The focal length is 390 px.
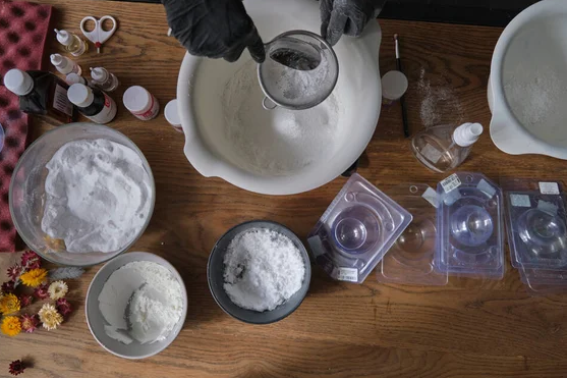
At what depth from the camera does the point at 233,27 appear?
59 centimetres

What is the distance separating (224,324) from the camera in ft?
2.70

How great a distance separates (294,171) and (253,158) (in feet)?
0.30

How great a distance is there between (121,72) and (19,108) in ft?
0.73

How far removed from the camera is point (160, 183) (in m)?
0.86

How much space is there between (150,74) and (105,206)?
0.31m

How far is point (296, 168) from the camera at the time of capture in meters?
0.77

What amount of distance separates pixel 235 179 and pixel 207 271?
0.22 meters

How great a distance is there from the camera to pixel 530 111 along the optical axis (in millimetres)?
809

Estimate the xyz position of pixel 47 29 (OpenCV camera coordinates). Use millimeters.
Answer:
(-531, -360, 878)

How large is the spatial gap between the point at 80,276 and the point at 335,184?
1.88ft

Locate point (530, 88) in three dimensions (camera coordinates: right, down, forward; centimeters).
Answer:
(52, -21, 82)

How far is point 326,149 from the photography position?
77 centimetres

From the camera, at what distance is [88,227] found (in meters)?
0.82

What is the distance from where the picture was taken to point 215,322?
0.82m

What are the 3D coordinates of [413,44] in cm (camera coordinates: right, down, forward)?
(29, -32, 88)

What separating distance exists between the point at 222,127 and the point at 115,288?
15.8 inches

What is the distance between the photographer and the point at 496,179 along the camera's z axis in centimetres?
86
